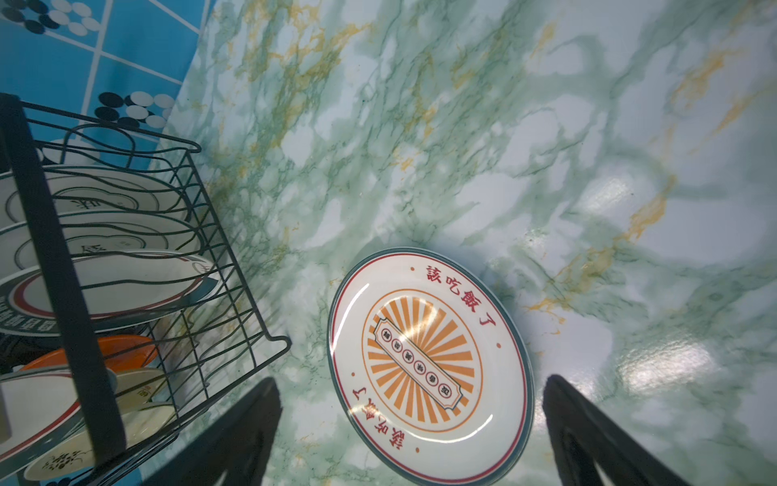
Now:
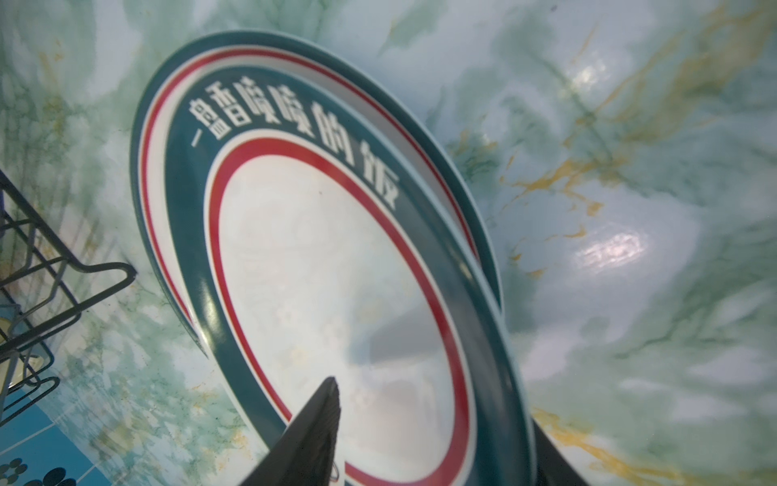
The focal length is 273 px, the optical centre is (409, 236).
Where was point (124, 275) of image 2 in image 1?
[285, 344]
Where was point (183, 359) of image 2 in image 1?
[302, 412]
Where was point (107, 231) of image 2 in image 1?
[282, 316]
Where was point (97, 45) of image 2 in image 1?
[319, 227]
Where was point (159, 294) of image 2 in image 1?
[302, 359]
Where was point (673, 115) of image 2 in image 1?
[588, 283]
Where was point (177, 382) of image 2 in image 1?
[289, 433]
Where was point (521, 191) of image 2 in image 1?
[528, 310]
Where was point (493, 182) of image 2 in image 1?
[515, 305]
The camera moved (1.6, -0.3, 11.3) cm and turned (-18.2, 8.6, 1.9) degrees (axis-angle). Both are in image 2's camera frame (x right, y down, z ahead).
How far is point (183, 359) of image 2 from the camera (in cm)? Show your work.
Match in image 1: (302, 412)
Lens distortion: small, but non-square pixels can throw off triangulation
Estimated depth: about 22.0 cm
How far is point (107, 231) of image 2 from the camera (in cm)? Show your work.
Match in image 1: (282, 316)
Lens distortion: small
Corrected for the turn = (282, 316) rotated by (18.2, -8.6, -1.9) degrees = (237, 235)
Disparity in x = 237 - 107 = 130 px
Pixels from centre = 237 - 409 = -172 px
Depth = (focal length * move right - pixels from centre * move ahead) / disparity = (273 * 1.6 - (-172) * 11.3) / 130 = (436.8 - (-1943.6)) / 130 = 2380.4 / 130 = 18.3 cm
